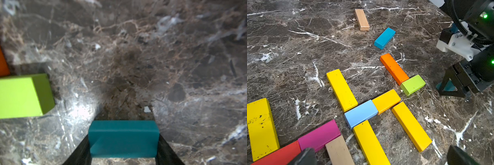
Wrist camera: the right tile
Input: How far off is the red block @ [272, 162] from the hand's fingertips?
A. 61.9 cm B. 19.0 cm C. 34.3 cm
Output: B.
